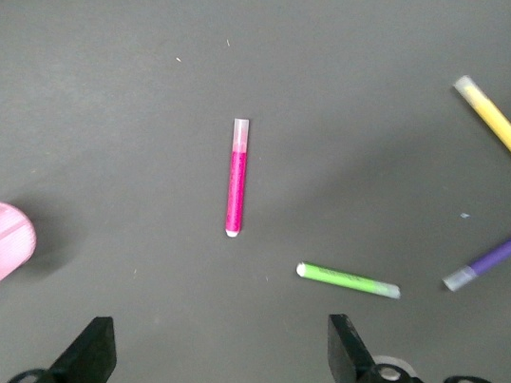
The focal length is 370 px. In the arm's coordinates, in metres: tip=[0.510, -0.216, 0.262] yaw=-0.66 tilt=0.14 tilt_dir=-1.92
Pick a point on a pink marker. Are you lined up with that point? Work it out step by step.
Pink marker: at (238, 190)
Where the gripper would land: (226, 202)
Offset right in the image ≈ 0.015 m
Offset up in the image ≈ 0.015 m
Image right, in the arm's axes = (cos(yaw), sin(yaw)) = (cos(-0.66), sin(-0.66)) = (0.790, -0.613)
Image up, in the arm's axes = (-sin(yaw), cos(yaw)) = (0.613, 0.790)
Move = offset right * image right + offset up * image up = 0.015 * (0.790, -0.613) + 0.015 * (0.613, 0.790) = (0.021, 0.003) m
New position = tip + move = (0.510, -0.216) + (0.021, 0.003) = (0.531, -0.213) m
Length of the move = sqrt(0.021^2 + 0.003^2) = 0.021 m
Lined up (within 0.02 m)? 0.021 >= 0.02, so no
